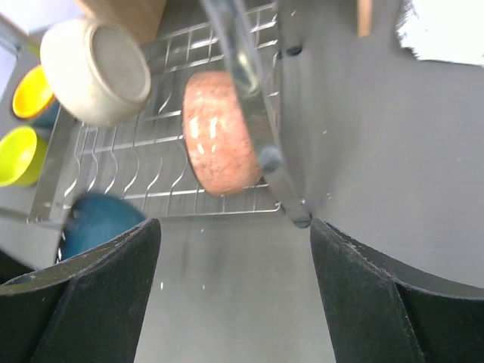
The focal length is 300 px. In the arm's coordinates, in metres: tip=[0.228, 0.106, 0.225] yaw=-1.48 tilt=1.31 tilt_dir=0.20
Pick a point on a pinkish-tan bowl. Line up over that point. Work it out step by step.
Pinkish-tan bowl: at (222, 156)
Going straight down, the gripper lands at: (304, 274)
Gap right in the image ≈ -0.040 m
Gap up in the image ≈ 0.083 m
Image right, in the arm's axes = (cos(yaw), sin(yaw)) = (cos(-1.48), sin(-1.48)) = (0.091, -0.996)
Image up, in the arm's axes = (-sin(yaw), cos(yaw)) = (0.996, 0.091)
Move = gap right × image right + gap up × image up = -0.040 × (0.091, -0.996) + 0.083 × (0.996, 0.091) = (0.079, 0.047) m
New position = tip + move = (0.228, 0.106) + (0.079, 0.047) = (0.307, 0.153) m
Length of the move = √(0.079² + 0.047²) = 0.092 m
Already lined up (within 0.02 m)? 0.092 ≥ 0.02, so no
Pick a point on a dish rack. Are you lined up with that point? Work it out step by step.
Dish rack: at (134, 160)
Going straight down, the gripper lands at: (304, 274)
Gap right in the image ≈ -0.257 m
Gap up in the image ≈ 0.187 m
Image right, in the arm's axes = (cos(yaw), sin(yaw)) = (cos(-1.48), sin(-1.48)) = (0.091, -0.996)
Image up, in the arm's axes = (-sin(yaw), cos(yaw)) = (0.996, 0.091)
Move = gap right × image right + gap up × image up = -0.257 × (0.091, -0.996) + 0.187 × (0.996, 0.091) = (0.163, 0.273) m
New position = tip + move = (0.228, 0.106) + (0.163, 0.273) = (0.391, 0.379) m
Length of the move = √(0.163² + 0.273²) = 0.318 m
Lined up (within 0.02 m)? 0.318 ≥ 0.02, so no
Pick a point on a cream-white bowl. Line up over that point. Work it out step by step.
Cream-white bowl: at (96, 71)
Going straight down, the gripper lands at: (304, 274)
Gap right in the image ≈ -0.200 m
Gap up in the image ≈ 0.220 m
Image right, in the arm's axes = (cos(yaw), sin(yaw)) = (cos(-1.48), sin(-1.48)) = (0.091, -0.996)
Image up, in the arm's axes = (-sin(yaw), cos(yaw)) = (0.996, 0.091)
Move = gap right × image right + gap up × image up = -0.200 × (0.091, -0.996) + 0.220 × (0.996, 0.091) = (0.201, 0.219) m
New position = tip + move = (0.228, 0.106) + (0.201, 0.219) = (0.429, 0.325) m
Length of the move = √(0.201² + 0.219²) = 0.297 m
Already lined up (within 0.02 m)? 0.297 ≥ 0.02, so no
